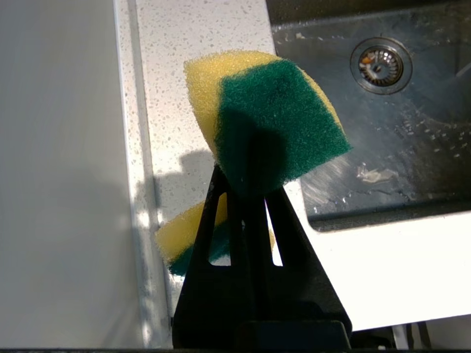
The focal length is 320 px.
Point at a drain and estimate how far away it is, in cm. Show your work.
Position in the image: (380, 58)
Edge pixels: (351, 65), (411, 65)
Apparent size = 411 - 351 = 60 px
Actual size ≈ 11.9 cm
Distance from the camera = focal length · actual size / apparent size = 320 · 11.9 / 60 = 63.5 cm
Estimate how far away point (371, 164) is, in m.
0.571
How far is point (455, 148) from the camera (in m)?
0.578
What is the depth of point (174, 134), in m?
0.349
